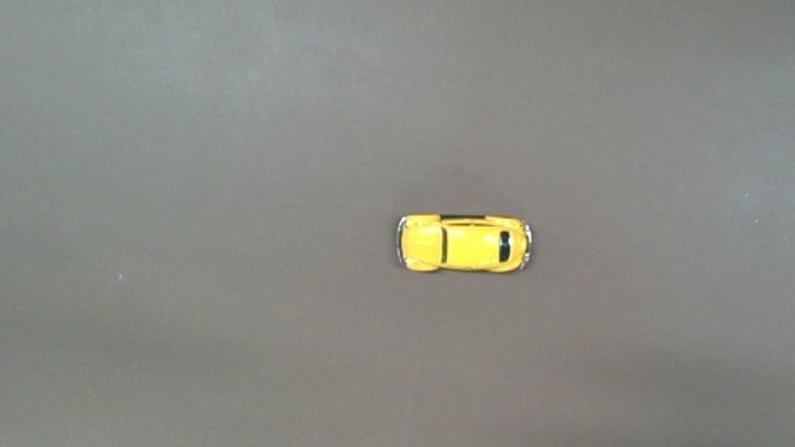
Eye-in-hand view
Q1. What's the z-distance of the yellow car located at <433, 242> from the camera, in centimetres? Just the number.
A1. 51.1

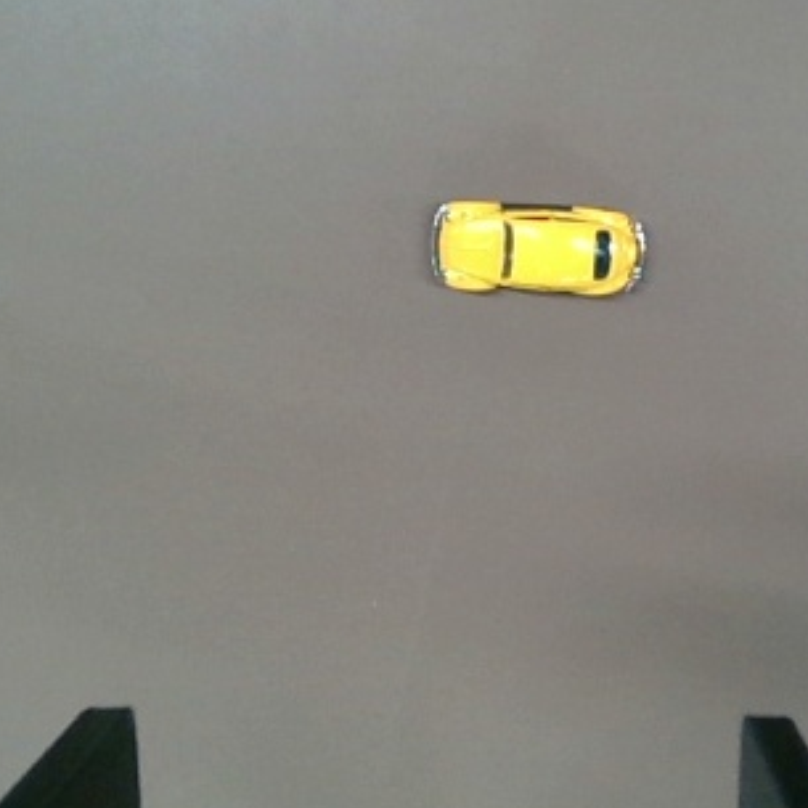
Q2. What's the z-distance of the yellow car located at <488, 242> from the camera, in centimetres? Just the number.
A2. 53.0

